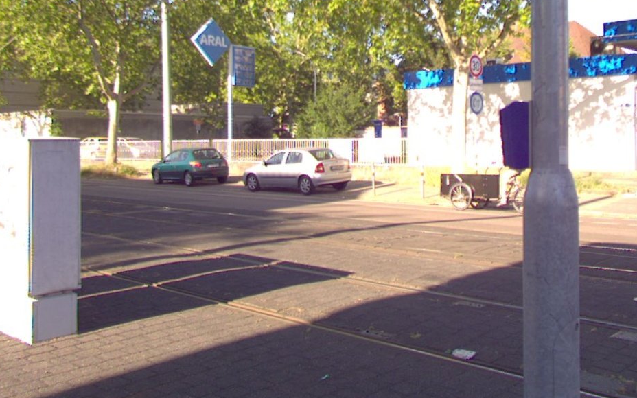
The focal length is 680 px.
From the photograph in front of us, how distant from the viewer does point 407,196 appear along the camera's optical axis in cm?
1959

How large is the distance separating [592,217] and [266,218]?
278 inches

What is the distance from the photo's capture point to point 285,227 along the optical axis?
36.6 ft

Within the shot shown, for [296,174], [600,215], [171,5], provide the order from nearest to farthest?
[600,215] < [296,174] < [171,5]

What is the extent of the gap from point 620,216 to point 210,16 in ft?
83.0

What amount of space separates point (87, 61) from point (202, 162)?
11.3m

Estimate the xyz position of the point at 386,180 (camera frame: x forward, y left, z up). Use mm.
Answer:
(24476, -2470, 680)

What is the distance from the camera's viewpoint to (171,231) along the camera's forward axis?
35.6 ft

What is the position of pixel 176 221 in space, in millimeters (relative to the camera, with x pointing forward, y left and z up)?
(12486, 2504, -377)

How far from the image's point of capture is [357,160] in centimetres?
3082

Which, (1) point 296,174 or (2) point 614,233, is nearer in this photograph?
(2) point 614,233

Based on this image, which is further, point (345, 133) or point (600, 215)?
point (345, 133)

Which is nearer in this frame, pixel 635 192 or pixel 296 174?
pixel 635 192

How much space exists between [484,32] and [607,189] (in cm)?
641

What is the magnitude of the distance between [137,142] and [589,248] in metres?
39.2

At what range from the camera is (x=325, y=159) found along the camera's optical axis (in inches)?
843

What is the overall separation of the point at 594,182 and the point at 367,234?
1077 centimetres

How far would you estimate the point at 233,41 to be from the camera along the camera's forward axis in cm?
3625

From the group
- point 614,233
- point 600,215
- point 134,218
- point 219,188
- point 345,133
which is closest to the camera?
point 614,233

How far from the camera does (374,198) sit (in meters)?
19.8

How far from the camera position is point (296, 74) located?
60.2 m

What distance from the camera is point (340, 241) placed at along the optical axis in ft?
31.4

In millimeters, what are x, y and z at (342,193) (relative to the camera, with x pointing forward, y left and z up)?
(21775, -790, 189)
